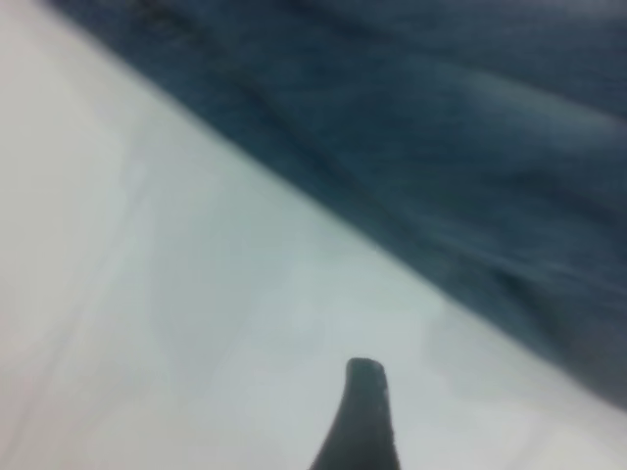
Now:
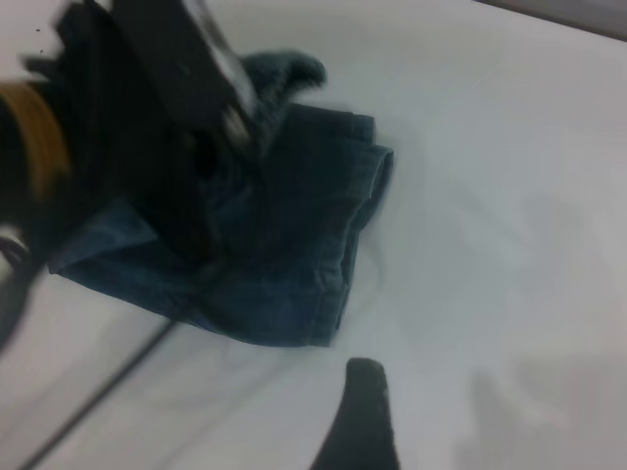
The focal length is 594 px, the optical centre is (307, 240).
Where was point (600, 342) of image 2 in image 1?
out of view
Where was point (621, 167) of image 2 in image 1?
out of view
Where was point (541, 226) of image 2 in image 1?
out of view
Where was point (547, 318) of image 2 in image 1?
out of view
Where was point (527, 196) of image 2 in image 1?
out of view
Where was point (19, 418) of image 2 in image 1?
out of view
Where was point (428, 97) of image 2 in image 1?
out of view
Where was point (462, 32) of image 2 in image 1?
out of view
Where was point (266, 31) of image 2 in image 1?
out of view
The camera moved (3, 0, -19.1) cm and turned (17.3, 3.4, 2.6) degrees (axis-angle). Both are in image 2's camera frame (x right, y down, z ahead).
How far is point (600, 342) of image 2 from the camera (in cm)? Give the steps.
Same point in image 1: out of view, so can't triangulate
Depth by eye ≈ 42.7 cm
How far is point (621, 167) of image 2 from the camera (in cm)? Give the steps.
Same point in image 1: out of view, so can't triangulate
Depth by eye ≈ 45.4 cm
